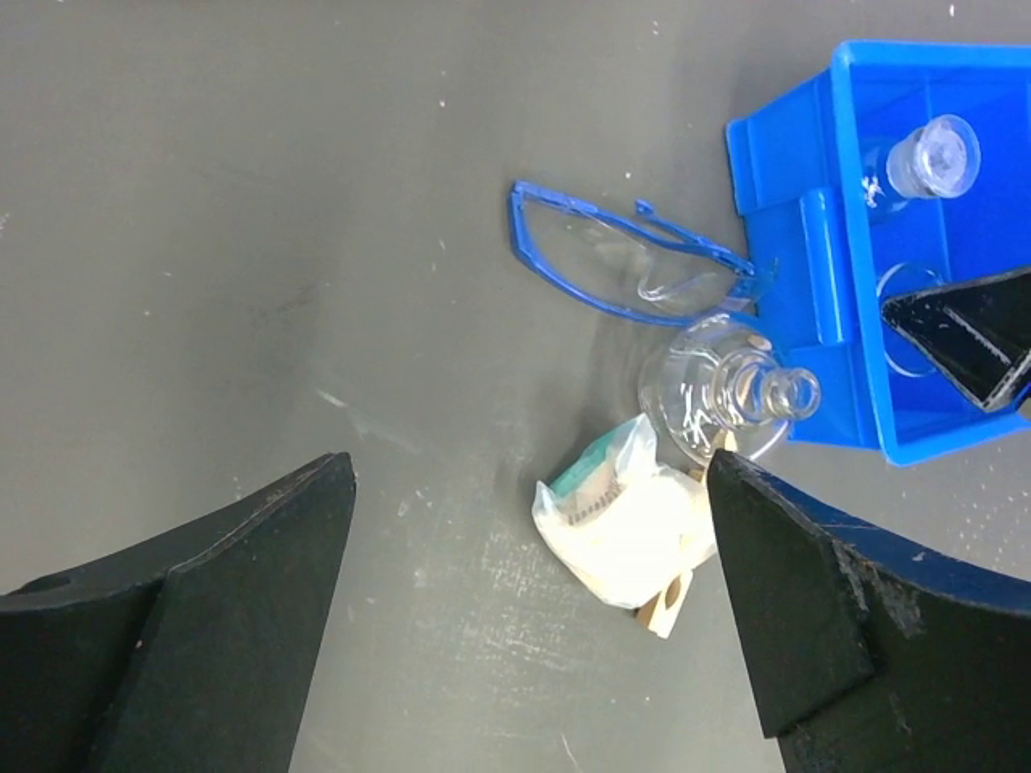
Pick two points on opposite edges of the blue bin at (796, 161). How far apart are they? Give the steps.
True size ~ 18.9 cm
Edges: (878, 42), (878, 446)
Size in the image = 446 - 42 = 404 px
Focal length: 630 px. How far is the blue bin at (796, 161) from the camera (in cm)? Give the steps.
Depth = focal length * true size / size in the image = 630 * 18.9 / 404 = 29.5 cm
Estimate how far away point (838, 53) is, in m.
0.283
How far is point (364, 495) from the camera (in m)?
0.291
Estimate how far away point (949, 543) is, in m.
0.429
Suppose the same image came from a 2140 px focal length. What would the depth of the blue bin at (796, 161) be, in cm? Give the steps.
Depth = focal length * true size / size in the image = 2140 * 18.9 / 404 = 100.1 cm
